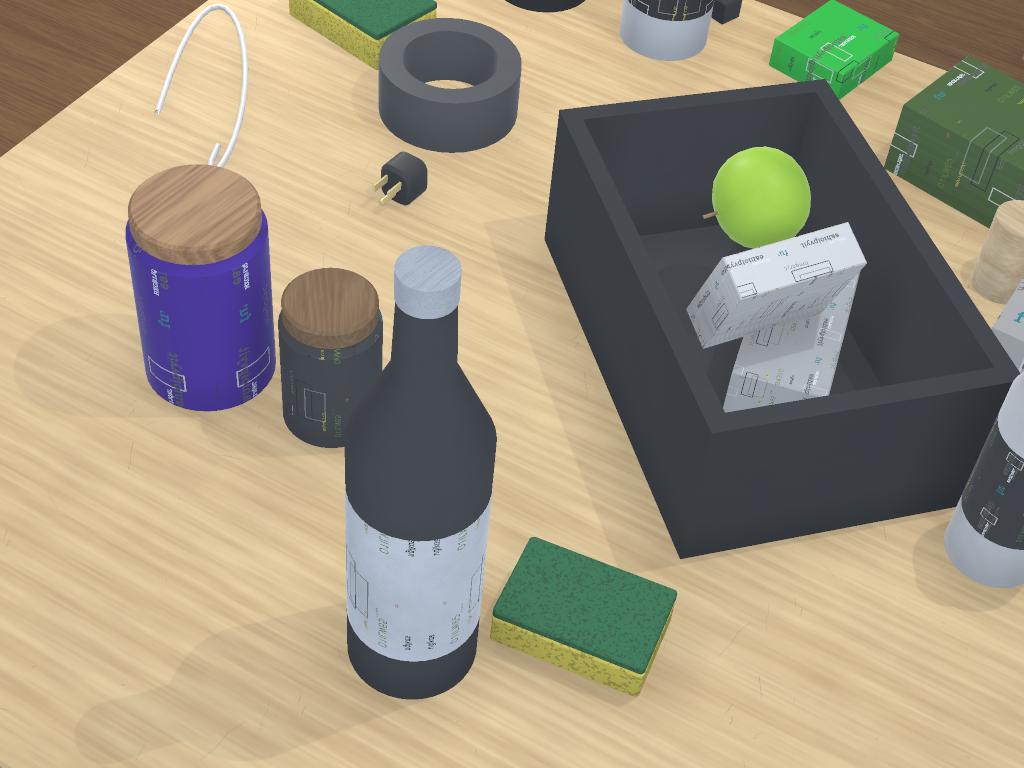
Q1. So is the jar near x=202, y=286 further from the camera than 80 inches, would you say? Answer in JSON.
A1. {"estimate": false}

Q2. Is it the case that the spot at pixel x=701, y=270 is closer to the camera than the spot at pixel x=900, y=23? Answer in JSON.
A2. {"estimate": true}

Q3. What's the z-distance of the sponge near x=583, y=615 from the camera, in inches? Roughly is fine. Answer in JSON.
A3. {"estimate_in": 35}

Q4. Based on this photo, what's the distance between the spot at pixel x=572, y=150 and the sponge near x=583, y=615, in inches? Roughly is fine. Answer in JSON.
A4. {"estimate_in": 13}

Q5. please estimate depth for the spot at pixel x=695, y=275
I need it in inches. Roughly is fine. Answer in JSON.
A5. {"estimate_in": 45}

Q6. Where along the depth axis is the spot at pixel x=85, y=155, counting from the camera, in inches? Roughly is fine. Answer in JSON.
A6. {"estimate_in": 47}

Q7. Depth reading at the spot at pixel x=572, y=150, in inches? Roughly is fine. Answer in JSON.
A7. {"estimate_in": 42}

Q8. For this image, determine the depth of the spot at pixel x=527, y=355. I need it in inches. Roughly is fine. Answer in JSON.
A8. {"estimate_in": 43}

